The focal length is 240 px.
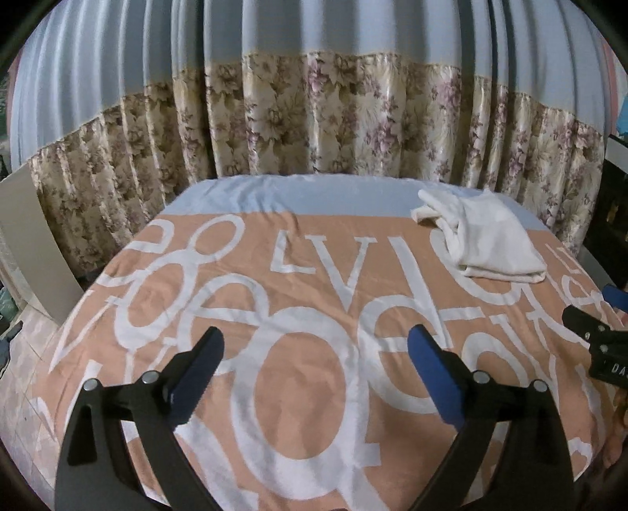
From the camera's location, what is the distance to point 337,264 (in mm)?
338

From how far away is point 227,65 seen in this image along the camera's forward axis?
618 mm

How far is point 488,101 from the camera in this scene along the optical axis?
1.730 feet

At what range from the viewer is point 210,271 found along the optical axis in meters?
0.326

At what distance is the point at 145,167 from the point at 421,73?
1178 millimetres

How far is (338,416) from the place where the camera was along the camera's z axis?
0.559ft

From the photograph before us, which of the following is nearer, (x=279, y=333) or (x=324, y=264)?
(x=279, y=333)

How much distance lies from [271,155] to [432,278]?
69.0cm

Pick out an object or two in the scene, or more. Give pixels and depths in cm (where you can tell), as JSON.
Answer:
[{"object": "pleated curtain", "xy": [334, 118], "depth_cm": 72.9}, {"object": "pale blue band", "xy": [298, 197]}, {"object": "garment", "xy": [487, 244], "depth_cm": 30.7}]

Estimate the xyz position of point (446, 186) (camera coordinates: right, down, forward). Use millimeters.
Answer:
(387, -211, 611)

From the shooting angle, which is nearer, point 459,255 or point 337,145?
point 459,255

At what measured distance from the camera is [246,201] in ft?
1.707

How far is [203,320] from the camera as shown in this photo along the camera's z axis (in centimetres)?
25.3

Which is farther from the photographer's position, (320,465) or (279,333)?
(279,333)

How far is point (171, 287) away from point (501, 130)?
1038 millimetres

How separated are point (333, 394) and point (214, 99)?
0.901 meters

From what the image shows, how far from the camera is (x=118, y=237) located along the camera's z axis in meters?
1.144

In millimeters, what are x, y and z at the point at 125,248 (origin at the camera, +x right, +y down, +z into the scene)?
(-364, -18, 363)
